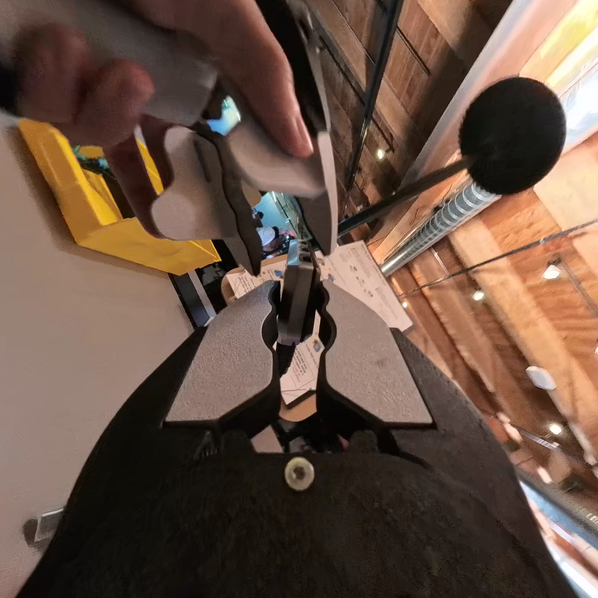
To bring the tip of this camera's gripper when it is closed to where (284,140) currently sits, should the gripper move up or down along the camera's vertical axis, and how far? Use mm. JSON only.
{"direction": "up", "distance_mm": 57}

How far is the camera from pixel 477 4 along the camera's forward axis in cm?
211.5

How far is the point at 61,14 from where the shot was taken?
0.07 meters

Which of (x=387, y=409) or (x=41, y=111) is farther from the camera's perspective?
(x=41, y=111)

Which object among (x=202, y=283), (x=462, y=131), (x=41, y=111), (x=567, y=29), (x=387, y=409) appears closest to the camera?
(x=387, y=409)

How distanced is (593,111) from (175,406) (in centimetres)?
215.1

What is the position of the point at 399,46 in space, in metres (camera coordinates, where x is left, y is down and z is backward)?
(-1.201, -3.022, -3.000)

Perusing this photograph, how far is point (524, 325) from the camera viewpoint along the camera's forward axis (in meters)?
3.02

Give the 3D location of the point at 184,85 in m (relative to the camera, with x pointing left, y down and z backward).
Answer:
(0.049, -0.092, -0.108)

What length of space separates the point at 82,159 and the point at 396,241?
4.45 metres

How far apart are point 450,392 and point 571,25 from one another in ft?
8.09

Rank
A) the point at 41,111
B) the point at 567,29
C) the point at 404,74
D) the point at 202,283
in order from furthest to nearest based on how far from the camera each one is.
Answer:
1. the point at 404,74
2. the point at 202,283
3. the point at 567,29
4. the point at 41,111

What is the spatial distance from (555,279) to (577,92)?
209.5cm

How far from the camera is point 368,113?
349.6 centimetres

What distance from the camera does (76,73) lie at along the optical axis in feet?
0.27

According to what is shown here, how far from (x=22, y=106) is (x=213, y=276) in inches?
94.29

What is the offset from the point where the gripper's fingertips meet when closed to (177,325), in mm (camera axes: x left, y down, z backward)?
(223, 55, -313)

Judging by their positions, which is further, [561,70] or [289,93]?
[561,70]

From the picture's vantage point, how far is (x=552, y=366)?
2948 millimetres

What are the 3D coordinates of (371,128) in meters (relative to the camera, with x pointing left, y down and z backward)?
(-1.228, -2.896, -4.254)

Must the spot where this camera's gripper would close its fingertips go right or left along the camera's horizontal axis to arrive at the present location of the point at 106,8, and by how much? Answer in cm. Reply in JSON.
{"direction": "left", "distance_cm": 6.2}

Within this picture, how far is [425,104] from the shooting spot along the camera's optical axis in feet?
10.06

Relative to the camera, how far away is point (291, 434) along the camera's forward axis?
2013 mm

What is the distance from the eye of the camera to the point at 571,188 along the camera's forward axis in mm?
1947

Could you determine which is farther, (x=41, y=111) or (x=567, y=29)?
(x=567, y=29)

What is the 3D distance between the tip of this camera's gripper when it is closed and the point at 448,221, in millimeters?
2954

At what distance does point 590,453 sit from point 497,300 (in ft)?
6.62
